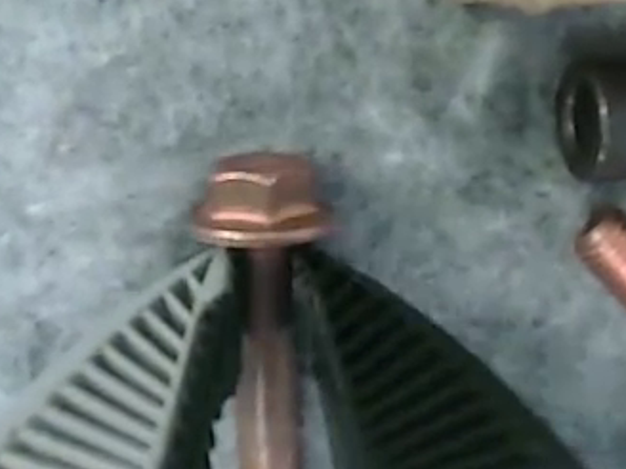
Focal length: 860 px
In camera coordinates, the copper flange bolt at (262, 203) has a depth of 11.7cm.
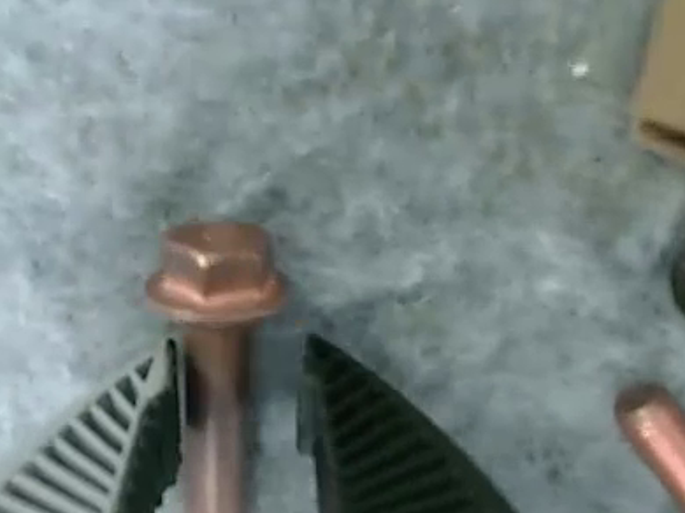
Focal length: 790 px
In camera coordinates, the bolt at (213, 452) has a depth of 11.5cm.
